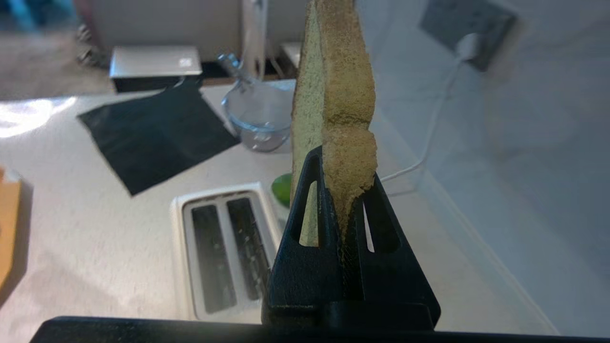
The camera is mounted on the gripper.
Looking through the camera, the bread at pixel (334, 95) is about 9.2 cm away.
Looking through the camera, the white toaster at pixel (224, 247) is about 34.7 cm away.
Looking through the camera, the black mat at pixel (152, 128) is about 67.9 cm away.
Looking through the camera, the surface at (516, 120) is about 46.2 cm away.
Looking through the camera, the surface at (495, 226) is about 52.5 cm away.
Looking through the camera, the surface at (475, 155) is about 54.0 cm away.
